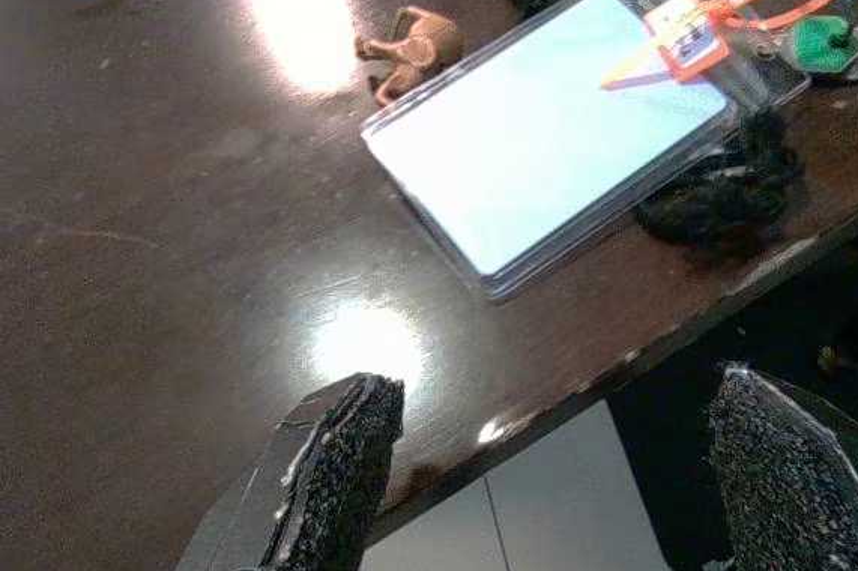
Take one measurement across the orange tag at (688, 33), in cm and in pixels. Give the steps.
True span ≈ 1.6 cm
Endpoints: (660, 51), (710, 20)
Apparent span = √((710 − 660)² + (51 − 20)²) = 59 px
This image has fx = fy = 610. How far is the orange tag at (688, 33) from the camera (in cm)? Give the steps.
Distance = focal length × true span ÷ apparent span = 610 × 1.6 ÷ 59 = 16.5 cm
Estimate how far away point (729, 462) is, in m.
0.100
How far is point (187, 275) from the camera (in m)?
0.172
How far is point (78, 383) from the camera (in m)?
0.159
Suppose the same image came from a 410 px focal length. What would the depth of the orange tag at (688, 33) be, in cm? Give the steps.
Distance = focal length × true span ÷ apparent span = 410 × 1.6 ÷ 59 = 11.1 cm
